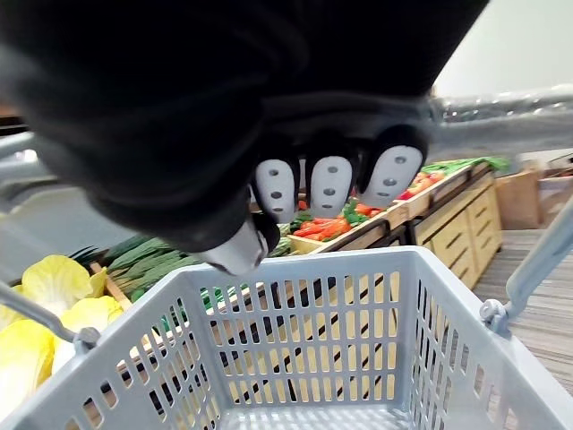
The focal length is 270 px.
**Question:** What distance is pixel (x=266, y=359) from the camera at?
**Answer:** The depth is 30.7 centimetres.

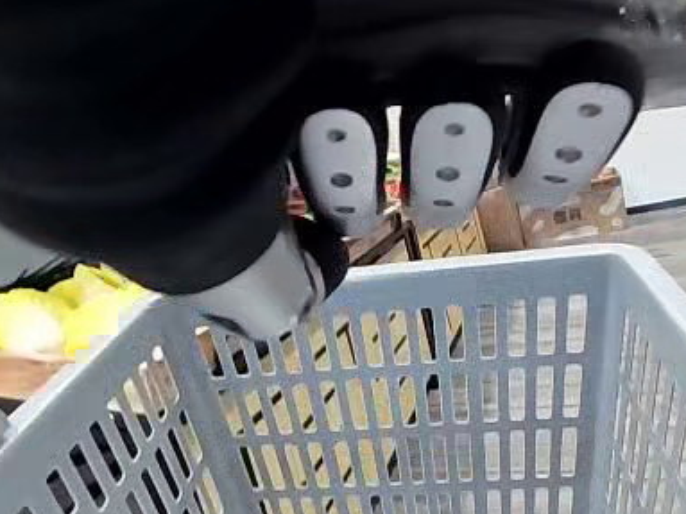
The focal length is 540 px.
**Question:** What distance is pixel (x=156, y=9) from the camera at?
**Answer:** The depth is 5.1 centimetres.

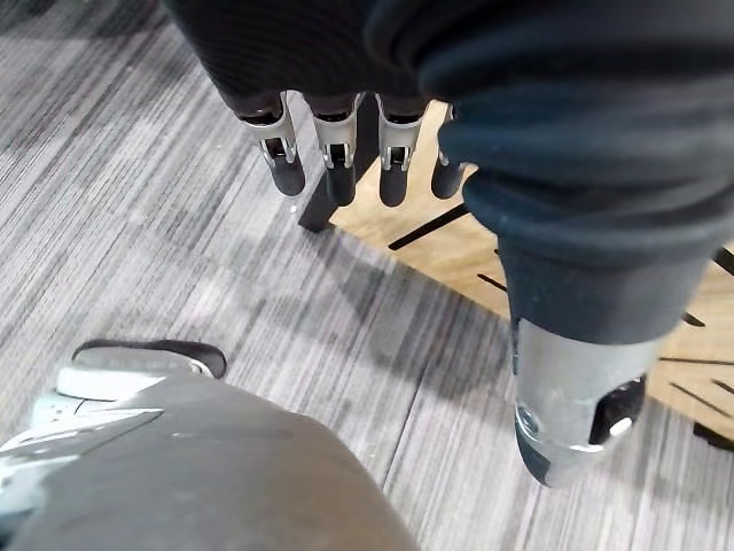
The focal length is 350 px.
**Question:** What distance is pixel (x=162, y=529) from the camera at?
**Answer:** The depth is 8.9 centimetres.

